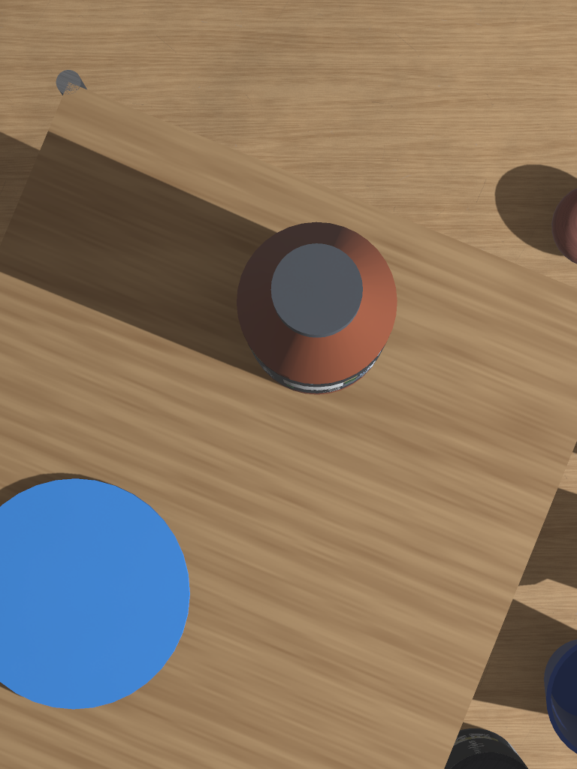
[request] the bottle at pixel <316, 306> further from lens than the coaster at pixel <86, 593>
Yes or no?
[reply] no
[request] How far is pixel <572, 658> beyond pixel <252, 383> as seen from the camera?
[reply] 52.8 centimetres
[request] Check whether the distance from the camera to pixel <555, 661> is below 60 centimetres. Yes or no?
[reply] no
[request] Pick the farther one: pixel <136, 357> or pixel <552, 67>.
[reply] pixel <552, 67>
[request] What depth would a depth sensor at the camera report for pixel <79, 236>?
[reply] 79.5 centimetres
